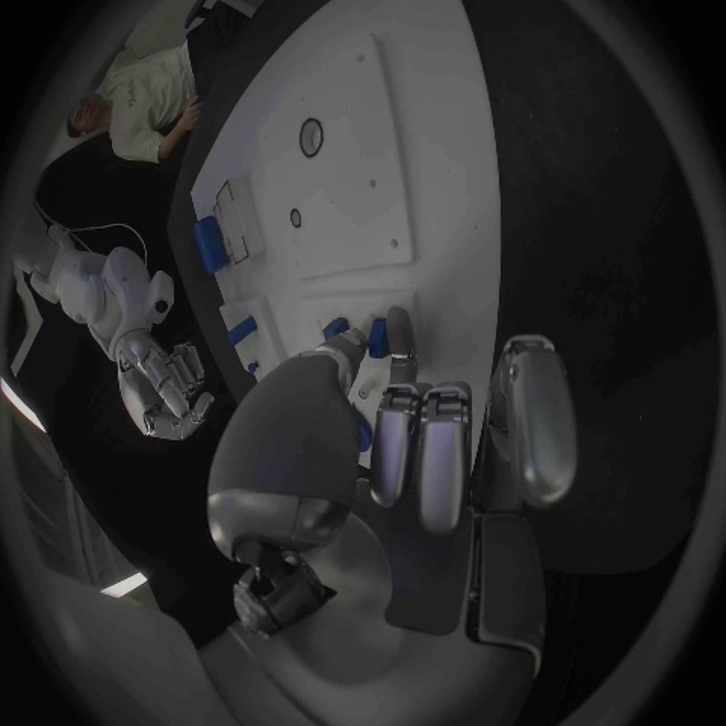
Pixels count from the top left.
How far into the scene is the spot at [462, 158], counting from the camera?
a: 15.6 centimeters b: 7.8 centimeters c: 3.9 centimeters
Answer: b
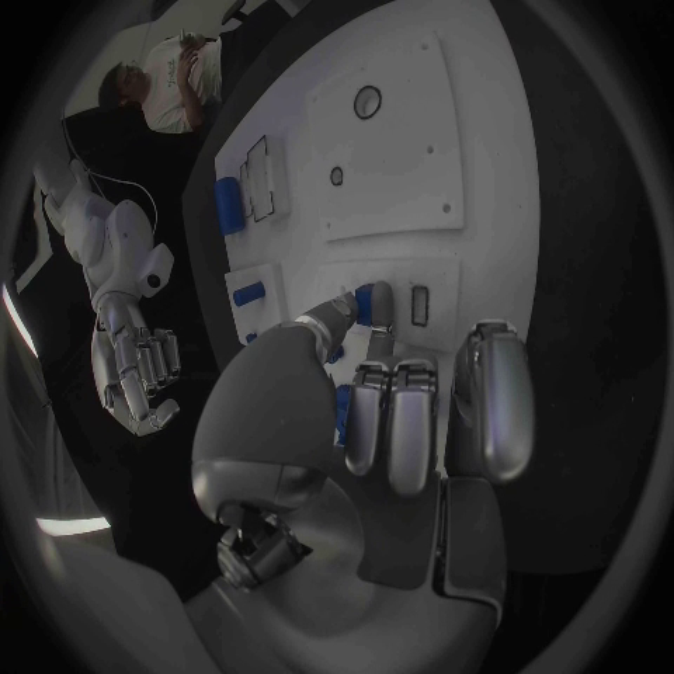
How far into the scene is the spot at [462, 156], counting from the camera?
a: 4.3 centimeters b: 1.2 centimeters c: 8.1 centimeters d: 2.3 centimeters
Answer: c
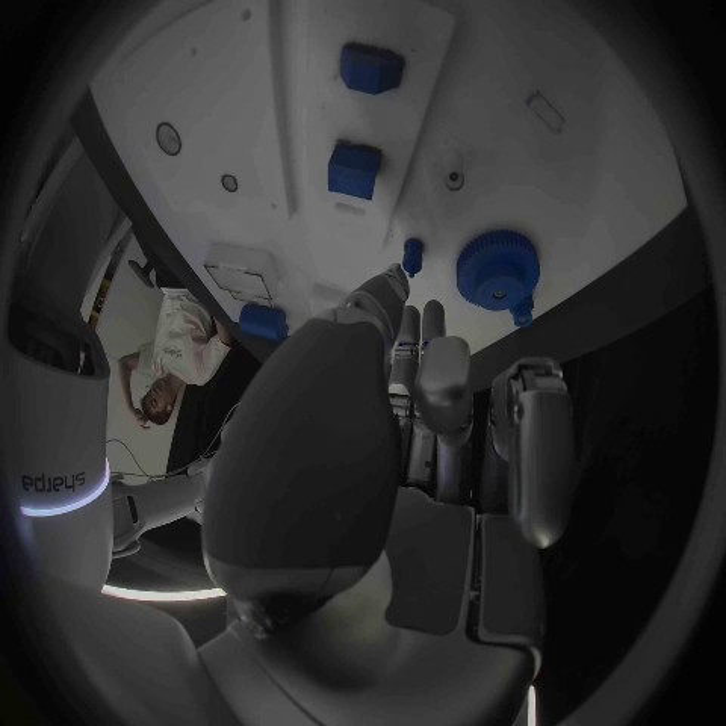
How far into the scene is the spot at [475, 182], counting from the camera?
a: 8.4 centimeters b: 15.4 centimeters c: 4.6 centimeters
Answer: a
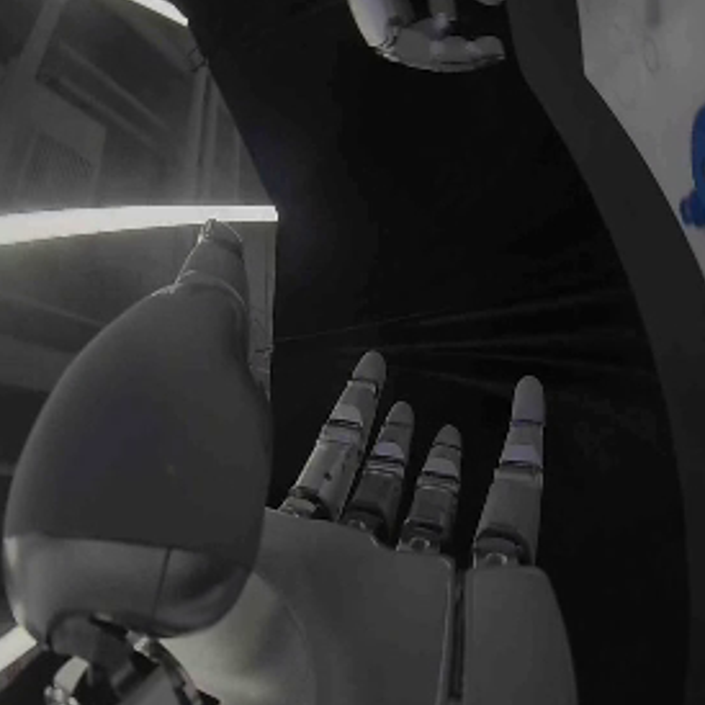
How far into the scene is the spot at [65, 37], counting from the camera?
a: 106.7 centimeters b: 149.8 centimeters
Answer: b
